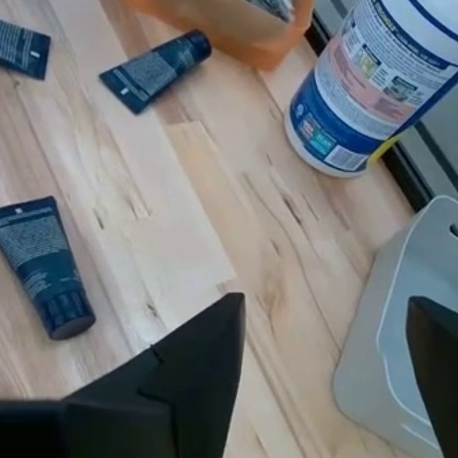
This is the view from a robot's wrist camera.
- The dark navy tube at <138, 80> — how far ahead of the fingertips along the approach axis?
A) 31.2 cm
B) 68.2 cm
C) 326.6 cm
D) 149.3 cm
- A
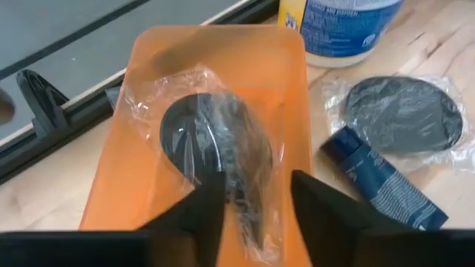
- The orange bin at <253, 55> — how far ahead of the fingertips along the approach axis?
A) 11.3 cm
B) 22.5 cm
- A
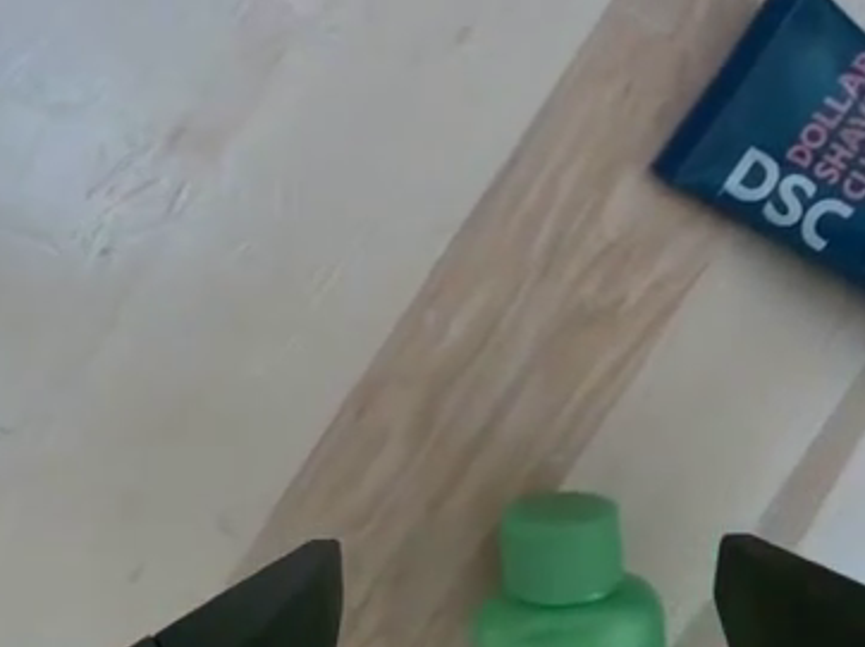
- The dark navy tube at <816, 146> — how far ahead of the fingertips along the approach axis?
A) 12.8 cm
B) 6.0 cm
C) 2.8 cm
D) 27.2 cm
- B
